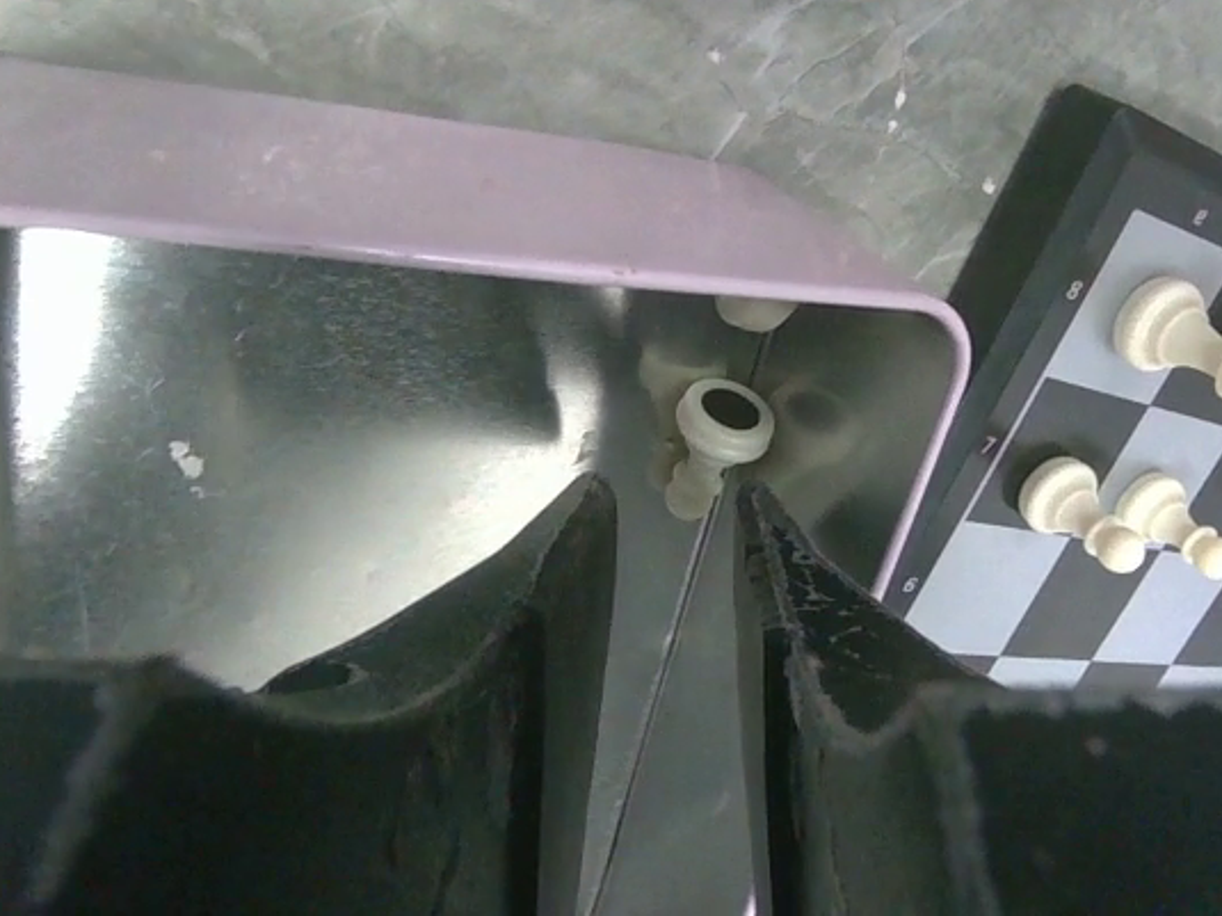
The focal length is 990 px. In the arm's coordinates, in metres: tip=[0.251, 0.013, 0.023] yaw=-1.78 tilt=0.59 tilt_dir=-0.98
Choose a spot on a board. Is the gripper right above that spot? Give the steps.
Board: pixel (1129, 209)
Where the gripper would land: (630, 432)
Gap right in the picture ≈ 0.085 m
Gap up in the picture ≈ 0.033 m
Picture right, in the arm's axes = (cos(yaw), sin(yaw)) = (cos(-1.78), sin(-1.78)) = (-0.208, -0.978)
Picture up, in the arm's axes = (-sin(yaw), cos(yaw)) = (0.978, -0.208)
Move = gap right × picture right + gap up × picture up = 0.085 × (-0.208, -0.978) + 0.033 × (0.978, -0.208) = (0.015, -0.090) m
Goal = tip + move = (0.251, 0.013) + (0.015, -0.090) = (0.266, -0.077) m
Length of the move = √(0.015² + (-0.090)²) = 0.091 m
Lined up (within 0.02 m)? 0.091 ≥ 0.02, so no
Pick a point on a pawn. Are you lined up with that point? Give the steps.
Pawn: pixel (1060, 510)
Where the gripper would land: (630, 432)
Gap right in the picture ≈ 0.076 m
Gap up in the picture ≈ -0.023 m
Picture right, in the arm's axes = (cos(yaw), sin(yaw)) = (cos(-1.78), sin(-1.78)) = (-0.208, -0.978)
Picture up, in the arm's axes = (-sin(yaw), cos(yaw)) = (0.978, -0.208)
Move = gap right × picture right + gap up × picture up = 0.076 × (-0.208, -0.978) + (-0.023) × (0.978, -0.208) = (-0.038, -0.070) m
Goal = tip + move = (0.251, 0.013) + (-0.038, -0.070) = (0.213, -0.057) m
Length of the move = √((-0.038)² + (-0.070)²) = 0.080 m
Lined up (within 0.02 m)? 0.080 ≥ 0.02, so no
